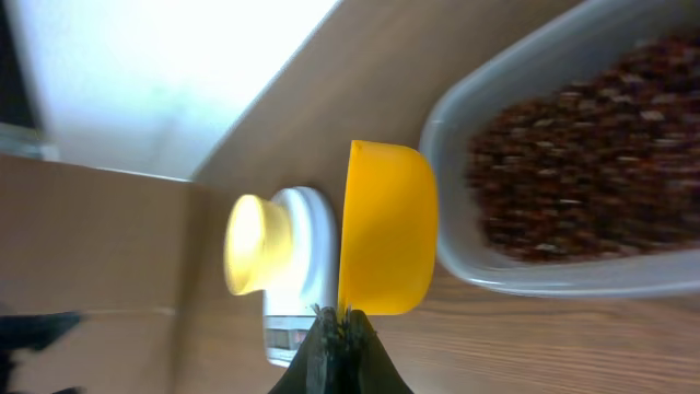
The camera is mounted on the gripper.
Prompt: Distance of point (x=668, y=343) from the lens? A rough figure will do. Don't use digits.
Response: one hundred seventy-one millimetres

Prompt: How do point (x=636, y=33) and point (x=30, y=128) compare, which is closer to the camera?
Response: point (x=636, y=33)

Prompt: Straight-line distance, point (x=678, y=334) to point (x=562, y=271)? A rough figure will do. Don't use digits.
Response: eighty millimetres

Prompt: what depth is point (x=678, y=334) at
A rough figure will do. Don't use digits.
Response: one hundred sixty-nine millimetres

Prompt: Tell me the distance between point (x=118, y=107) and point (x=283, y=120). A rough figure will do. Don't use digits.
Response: four hundred ten millimetres

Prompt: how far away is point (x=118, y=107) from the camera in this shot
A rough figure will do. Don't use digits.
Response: seven hundred forty-seven millimetres

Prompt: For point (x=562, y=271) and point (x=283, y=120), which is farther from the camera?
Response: point (x=283, y=120)

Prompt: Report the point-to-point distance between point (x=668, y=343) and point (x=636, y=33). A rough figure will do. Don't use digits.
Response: one hundred forty-six millimetres

